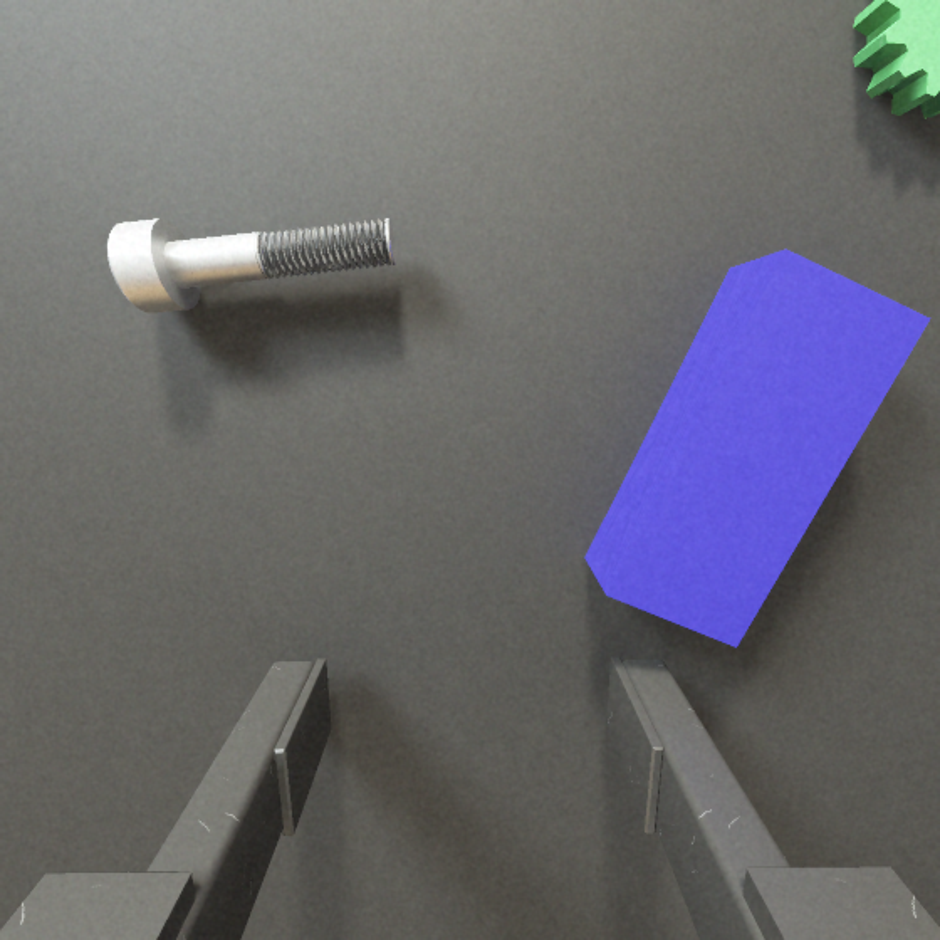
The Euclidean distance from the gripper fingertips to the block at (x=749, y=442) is 10 cm.
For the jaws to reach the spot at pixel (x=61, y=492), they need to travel 11 cm to the left, 5 cm up and 1 cm forward.
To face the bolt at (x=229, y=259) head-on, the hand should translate 5 cm to the left and 11 cm up.
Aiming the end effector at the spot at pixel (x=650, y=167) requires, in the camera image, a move up.
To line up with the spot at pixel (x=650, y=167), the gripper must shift right.
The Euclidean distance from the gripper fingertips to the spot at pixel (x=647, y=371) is 10 cm.
